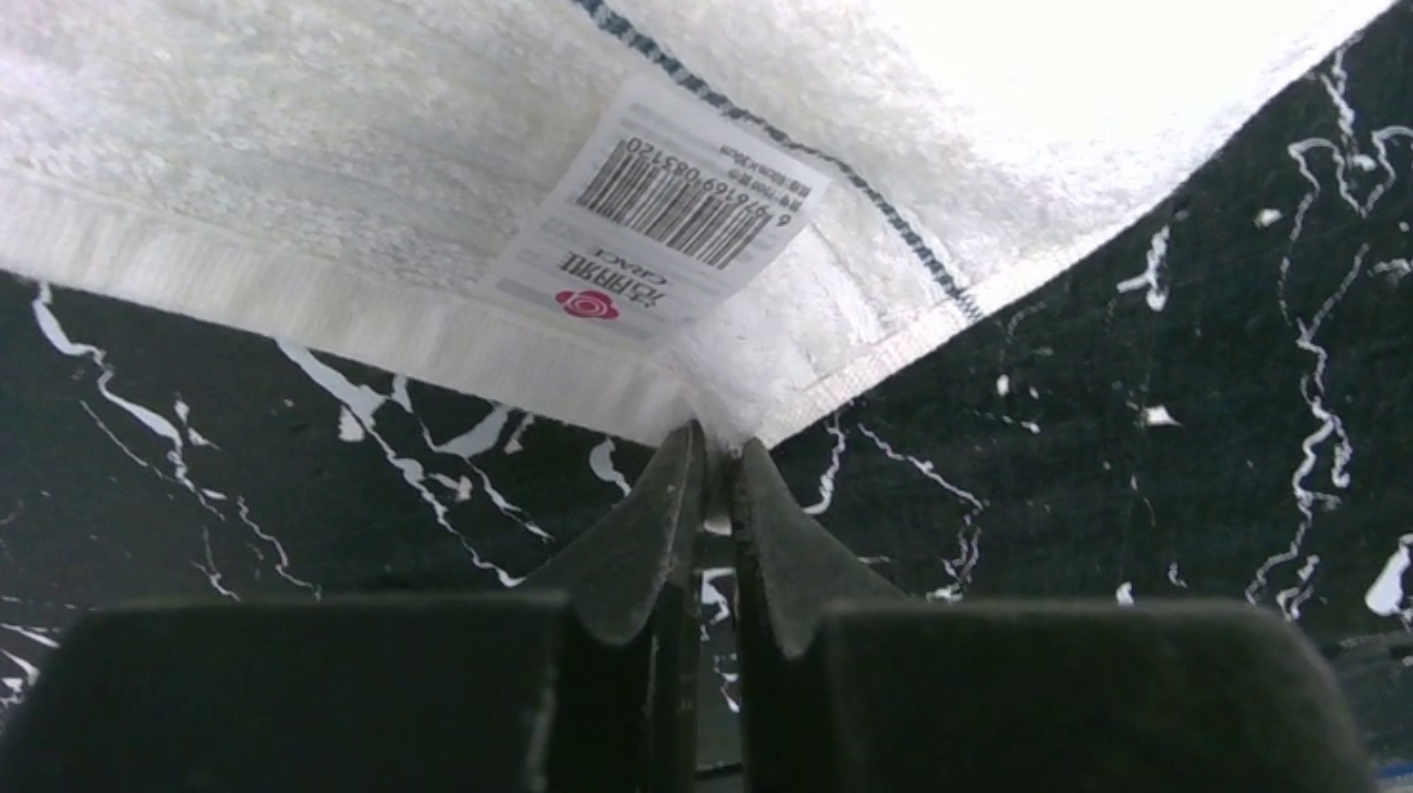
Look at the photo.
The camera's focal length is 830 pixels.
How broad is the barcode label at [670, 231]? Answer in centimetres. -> 3.3 cm
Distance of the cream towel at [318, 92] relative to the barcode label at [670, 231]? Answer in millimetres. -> 52 mm
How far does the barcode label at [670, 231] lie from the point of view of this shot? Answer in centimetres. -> 12.7 cm
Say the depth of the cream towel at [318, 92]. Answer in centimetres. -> 10.9 cm
